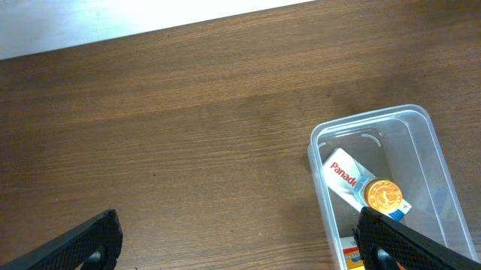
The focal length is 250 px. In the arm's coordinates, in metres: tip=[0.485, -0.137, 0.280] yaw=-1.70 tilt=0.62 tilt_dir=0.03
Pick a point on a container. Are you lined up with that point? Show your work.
Container: at (386, 136)
Where the gripper would land, going straight down: (259, 185)
Error right in the image ≈ 0.191 m
Error up in the image ≈ 0.076 m
Image right, in the arm's axes = (cos(yaw), sin(yaw)) = (cos(-1.70), sin(-1.70)) = (-0.129, -0.992)
Image up, in the arm's axes = (-sin(yaw), cos(yaw)) = (0.992, -0.129)
Move = error right × image right + error up × image up = 0.191 × (-0.129, -0.992) + 0.076 × (0.992, -0.129) = (0.051, -0.199) m
Target = tip + move = (0.485, -0.137) + (0.051, -0.199) = (0.536, -0.336) m
Length of the move = √(0.051² + (-0.199)²) = 0.205 m
Lined up (within 0.02 m)? 0.205 ≥ 0.02, so no
